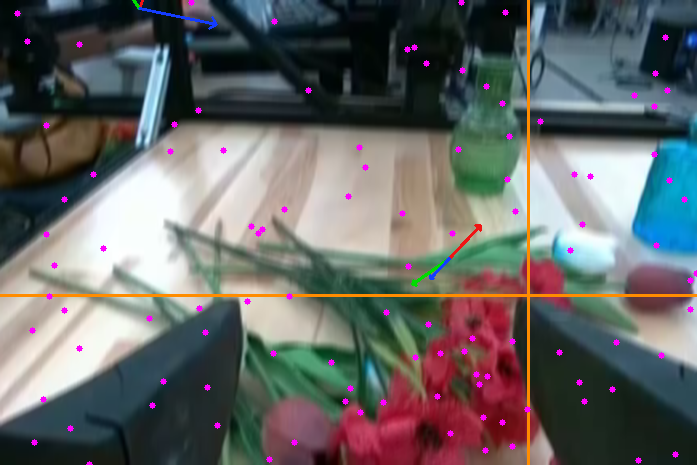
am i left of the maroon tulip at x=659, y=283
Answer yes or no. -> yes
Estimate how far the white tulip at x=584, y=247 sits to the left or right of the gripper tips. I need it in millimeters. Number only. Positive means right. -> +179
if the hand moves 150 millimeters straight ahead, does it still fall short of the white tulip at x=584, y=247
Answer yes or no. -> yes
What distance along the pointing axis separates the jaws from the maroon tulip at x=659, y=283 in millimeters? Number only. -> 231
